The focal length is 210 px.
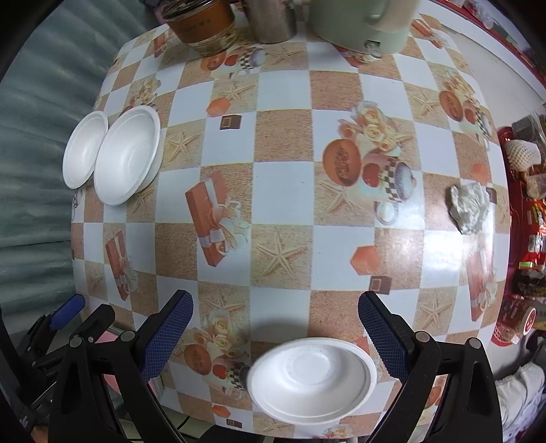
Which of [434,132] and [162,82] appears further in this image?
[162,82]

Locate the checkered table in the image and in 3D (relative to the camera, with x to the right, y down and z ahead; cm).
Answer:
(283, 191), at (0.9, -4.1, 20.3)

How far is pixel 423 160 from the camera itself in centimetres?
17.9

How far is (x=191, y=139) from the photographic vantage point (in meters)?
0.22

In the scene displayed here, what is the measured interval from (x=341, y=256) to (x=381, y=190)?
0.08m

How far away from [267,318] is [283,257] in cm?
6.7

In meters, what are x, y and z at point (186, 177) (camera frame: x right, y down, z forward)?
(-0.100, -0.064, 0.220)

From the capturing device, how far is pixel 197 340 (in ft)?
0.73

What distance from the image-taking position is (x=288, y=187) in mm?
203

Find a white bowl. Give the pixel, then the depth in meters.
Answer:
[312,377], 0.195 meters

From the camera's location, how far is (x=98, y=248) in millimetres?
247

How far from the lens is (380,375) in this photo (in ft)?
0.61

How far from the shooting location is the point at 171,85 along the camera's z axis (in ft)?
0.74

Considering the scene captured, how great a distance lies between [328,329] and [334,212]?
11.9 centimetres

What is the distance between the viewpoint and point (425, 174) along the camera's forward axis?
179 mm

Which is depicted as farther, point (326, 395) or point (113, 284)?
point (113, 284)

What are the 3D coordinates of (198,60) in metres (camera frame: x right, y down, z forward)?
(-0.112, -0.257, 0.220)

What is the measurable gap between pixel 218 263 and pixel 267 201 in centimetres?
8.2
